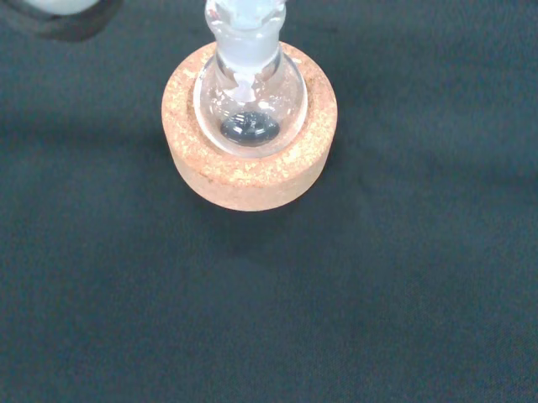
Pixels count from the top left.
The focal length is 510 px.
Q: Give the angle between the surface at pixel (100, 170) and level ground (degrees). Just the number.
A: 0
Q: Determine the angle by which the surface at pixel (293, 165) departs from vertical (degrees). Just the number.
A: 81
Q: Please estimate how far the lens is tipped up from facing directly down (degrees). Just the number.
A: 22
